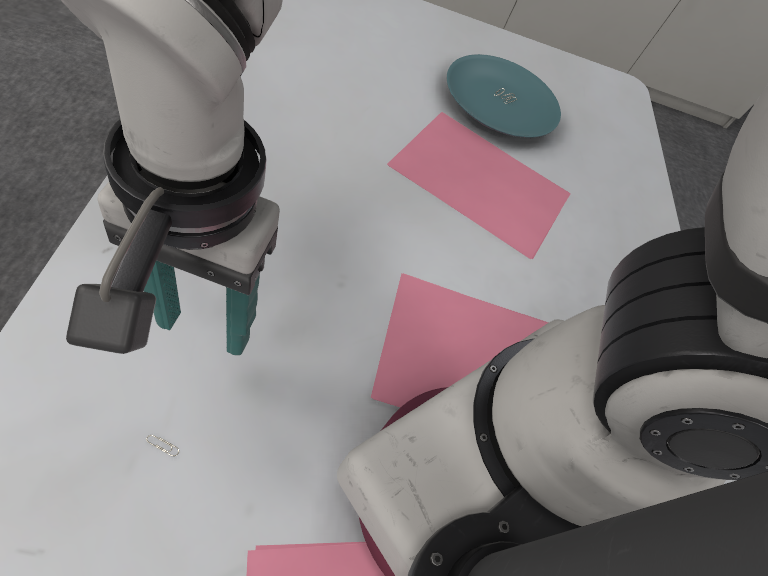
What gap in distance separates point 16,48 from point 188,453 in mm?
1774

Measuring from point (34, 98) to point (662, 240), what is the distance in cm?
181.5

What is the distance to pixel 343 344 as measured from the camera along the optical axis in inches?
19.83

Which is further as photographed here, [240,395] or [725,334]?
[240,395]

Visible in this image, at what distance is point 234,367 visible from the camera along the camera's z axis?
0.46 m

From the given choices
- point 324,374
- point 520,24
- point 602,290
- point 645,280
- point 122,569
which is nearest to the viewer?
point 645,280

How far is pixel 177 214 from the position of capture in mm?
224

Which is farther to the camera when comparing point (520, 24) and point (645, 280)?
point (520, 24)

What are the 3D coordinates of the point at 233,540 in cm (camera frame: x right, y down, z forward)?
(-11.2, 18.8, 39.2)

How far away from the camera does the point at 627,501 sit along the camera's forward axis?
0.746 feet

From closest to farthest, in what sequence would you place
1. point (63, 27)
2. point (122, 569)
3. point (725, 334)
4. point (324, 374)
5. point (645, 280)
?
1. point (725, 334)
2. point (645, 280)
3. point (122, 569)
4. point (324, 374)
5. point (63, 27)

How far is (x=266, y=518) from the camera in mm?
406

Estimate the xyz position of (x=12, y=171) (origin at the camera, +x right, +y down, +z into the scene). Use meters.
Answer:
(-0.976, -0.306, 1.385)

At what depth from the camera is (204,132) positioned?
206 mm

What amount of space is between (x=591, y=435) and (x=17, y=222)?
1.49 metres

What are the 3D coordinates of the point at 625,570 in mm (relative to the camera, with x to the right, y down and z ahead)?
(61, 71, 133)

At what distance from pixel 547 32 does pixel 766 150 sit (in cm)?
244.0

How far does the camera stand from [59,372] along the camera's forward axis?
1.391ft

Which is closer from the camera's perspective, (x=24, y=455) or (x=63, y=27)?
(x=24, y=455)

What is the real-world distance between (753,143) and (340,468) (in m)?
0.23

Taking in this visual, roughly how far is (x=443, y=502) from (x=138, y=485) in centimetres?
25.6

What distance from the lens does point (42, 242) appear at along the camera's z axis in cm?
130.0

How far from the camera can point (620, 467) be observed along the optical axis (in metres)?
0.23
